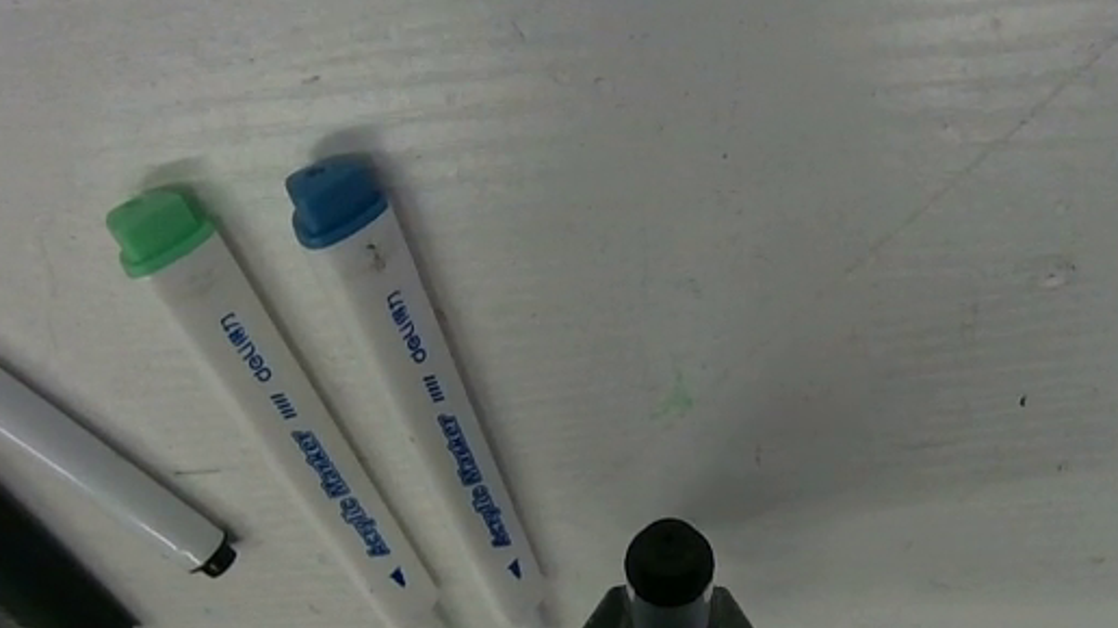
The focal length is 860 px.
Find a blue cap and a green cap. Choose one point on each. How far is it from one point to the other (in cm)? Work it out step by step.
Blue cap: pixel (336, 191), depth ≈ 10.9 cm
Green cap: pixel (157, 228), depth ≈ 11.4 cm
Offset in the image plane ≈ 2.7 cm
Depth offset = 11.4 - 10.9 = 0.5 cm
Straight-line distance = √(offset in the image plane² + depth offset²) = √(2.7² + 0.5²) = 2.7 cm
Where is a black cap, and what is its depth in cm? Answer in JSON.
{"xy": [668, 564], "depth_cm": 11.8}
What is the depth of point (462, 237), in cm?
12.0
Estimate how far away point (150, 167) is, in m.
0.116
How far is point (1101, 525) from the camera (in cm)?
15.2
